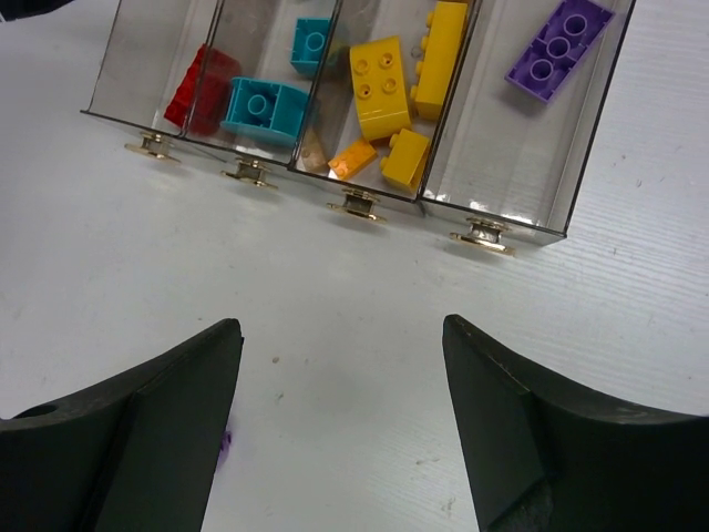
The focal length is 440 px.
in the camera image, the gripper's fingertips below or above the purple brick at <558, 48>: below
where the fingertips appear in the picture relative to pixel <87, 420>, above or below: above
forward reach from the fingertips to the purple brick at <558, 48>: 19.3 cm
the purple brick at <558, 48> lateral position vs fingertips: 13.0 cm to the right
